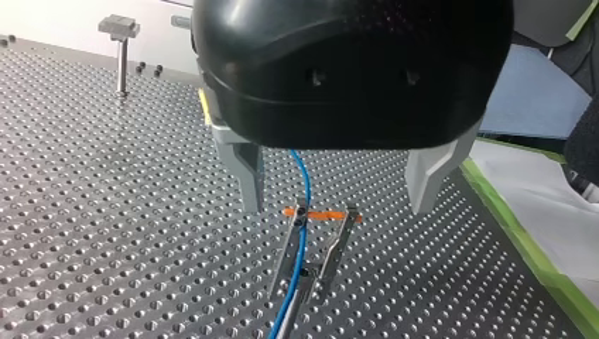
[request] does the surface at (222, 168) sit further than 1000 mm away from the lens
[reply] No.
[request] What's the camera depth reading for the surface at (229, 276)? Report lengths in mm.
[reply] Around 382 mm.
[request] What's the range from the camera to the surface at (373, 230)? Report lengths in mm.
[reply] Around 505 mm.
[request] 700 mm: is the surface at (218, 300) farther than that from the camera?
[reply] No.
